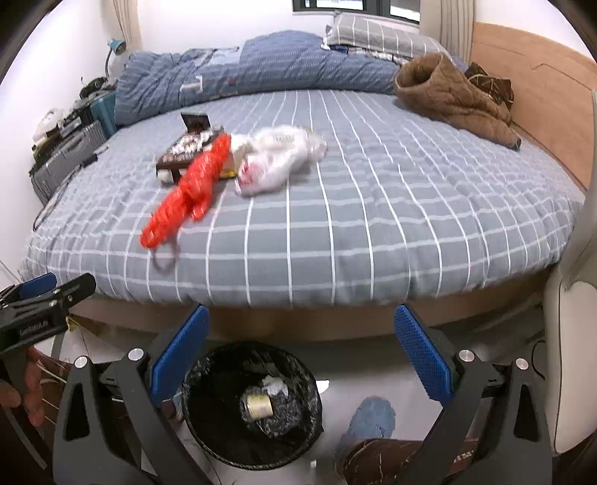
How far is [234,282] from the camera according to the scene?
0.257 meters

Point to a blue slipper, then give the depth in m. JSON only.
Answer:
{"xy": [373, 418], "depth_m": 0.461}

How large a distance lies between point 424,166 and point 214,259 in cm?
39.0

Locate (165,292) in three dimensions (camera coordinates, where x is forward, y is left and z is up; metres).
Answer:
(0.260, 0.184, -0.065)

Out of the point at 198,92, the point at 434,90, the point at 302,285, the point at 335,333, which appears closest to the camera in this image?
the point at 302,285

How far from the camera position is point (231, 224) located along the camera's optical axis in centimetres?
27.8

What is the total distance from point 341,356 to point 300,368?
0.289m

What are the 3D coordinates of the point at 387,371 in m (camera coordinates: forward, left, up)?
(0.589, -0.252, -0.388)

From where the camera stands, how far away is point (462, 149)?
16.68 inches

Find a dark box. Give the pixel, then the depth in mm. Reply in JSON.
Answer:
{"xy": [185, 147], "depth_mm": 369}

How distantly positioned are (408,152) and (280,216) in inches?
12.33

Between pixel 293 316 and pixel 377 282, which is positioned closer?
pixel 377 282

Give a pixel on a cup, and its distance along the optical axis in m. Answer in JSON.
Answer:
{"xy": [258, 406], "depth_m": 0.487}

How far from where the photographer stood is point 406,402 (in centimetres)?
51.5

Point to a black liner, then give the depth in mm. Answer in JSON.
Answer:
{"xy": [209, 369], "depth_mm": 404}

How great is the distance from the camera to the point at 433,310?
0.362 m

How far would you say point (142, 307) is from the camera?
32.7 centimetres

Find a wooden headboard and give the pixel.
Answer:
(541,97)

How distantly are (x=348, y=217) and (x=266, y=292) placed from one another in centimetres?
13.3

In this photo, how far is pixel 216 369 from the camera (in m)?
0.427

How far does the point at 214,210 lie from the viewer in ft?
0.983

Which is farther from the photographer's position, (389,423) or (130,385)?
(389,423)

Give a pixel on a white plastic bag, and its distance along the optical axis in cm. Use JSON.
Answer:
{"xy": [278, 157], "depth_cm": 30.1}
